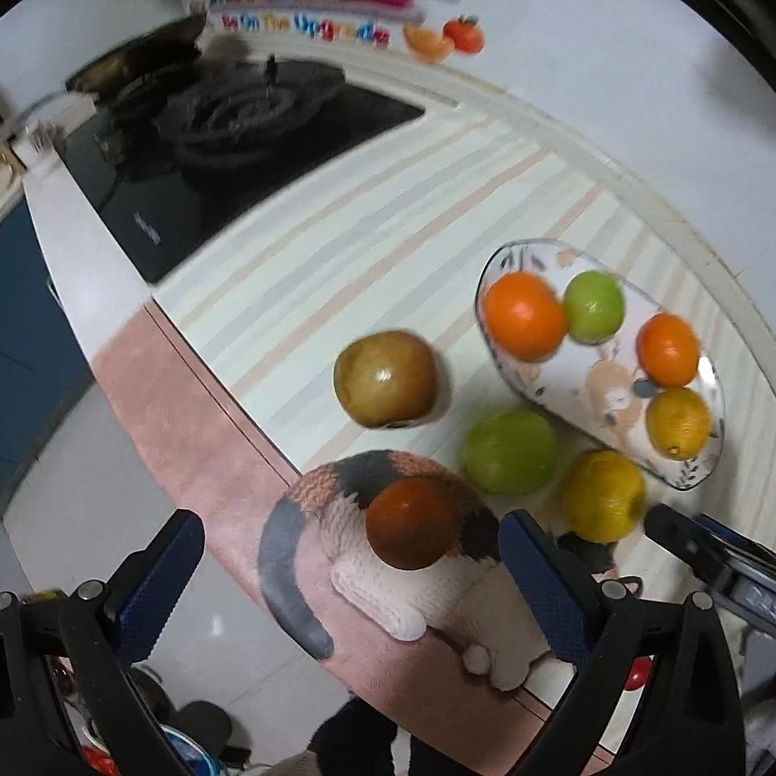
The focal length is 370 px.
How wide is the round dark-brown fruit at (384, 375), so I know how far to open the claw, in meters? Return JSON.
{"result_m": 0.061}
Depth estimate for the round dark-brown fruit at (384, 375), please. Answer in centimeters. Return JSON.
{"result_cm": 20.4}
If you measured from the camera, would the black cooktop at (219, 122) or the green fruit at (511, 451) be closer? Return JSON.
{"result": "green fruit"}
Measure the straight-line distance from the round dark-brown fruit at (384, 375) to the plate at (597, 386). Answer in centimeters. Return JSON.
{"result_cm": 18.3}
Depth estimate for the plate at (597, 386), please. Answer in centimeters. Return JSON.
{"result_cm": 24.5}
